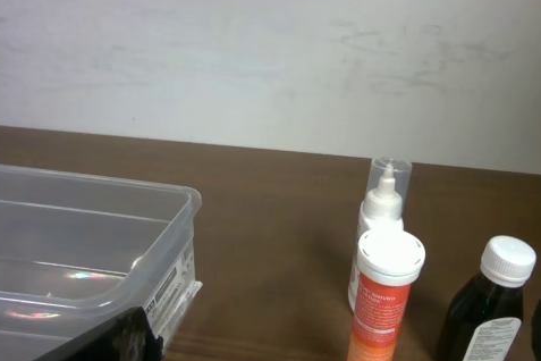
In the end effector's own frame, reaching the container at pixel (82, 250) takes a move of 22.3 centimeters to the left, 11.4 centimeters down and 20.6 centimeters forward.
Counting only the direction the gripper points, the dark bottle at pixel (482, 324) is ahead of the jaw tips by 11.7 centimeters.
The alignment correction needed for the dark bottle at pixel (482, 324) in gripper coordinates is 10.4 centimeters to the right and 11.2 centimeters down.
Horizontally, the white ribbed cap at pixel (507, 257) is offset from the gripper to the right.
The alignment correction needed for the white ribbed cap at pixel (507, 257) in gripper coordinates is 11.2 centimeters to the right and 6.0 centimeters down.
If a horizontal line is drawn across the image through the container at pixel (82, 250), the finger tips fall below it.
